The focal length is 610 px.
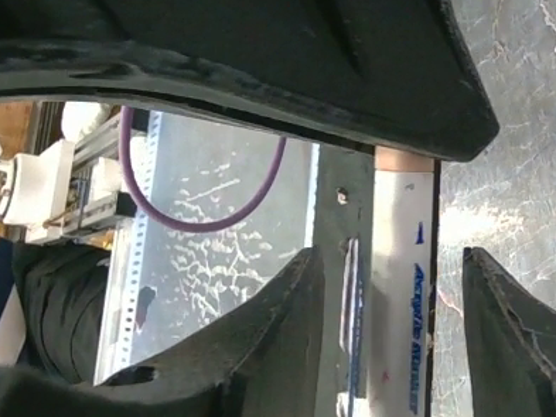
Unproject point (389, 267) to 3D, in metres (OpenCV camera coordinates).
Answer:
(0.026, 0.014, 0.140)

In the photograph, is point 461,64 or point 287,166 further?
point 287,166

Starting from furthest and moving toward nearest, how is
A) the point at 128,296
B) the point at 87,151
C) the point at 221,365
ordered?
the point at 87,151
the point at 128,296
the point at 221,365

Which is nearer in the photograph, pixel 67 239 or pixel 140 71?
pixel 140 71

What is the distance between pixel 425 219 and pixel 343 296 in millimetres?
260

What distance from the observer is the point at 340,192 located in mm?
407

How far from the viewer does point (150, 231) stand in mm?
725

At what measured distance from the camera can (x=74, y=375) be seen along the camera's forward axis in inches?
36.62

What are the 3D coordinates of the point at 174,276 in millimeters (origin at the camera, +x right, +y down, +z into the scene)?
(-98, 67, 646)

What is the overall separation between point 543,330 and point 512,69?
0.823ft

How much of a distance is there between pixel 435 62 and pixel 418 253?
0.155ft

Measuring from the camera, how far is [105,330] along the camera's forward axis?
803 millimetres

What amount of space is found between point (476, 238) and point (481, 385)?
217 millimetres

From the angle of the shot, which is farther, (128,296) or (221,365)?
(128,296)

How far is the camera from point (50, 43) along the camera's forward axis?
3.06 inches

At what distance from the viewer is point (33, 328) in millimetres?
1013

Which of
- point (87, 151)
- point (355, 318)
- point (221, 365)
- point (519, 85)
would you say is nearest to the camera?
point (221, 365)

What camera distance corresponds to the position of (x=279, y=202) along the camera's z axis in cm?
48.7

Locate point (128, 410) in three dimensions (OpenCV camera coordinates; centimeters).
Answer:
(-1.0, 1.4, 4.6)

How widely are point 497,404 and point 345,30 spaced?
65mm

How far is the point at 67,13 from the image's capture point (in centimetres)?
7.8

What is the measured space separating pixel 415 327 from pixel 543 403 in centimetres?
8.0

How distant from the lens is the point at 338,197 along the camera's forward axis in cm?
41.1
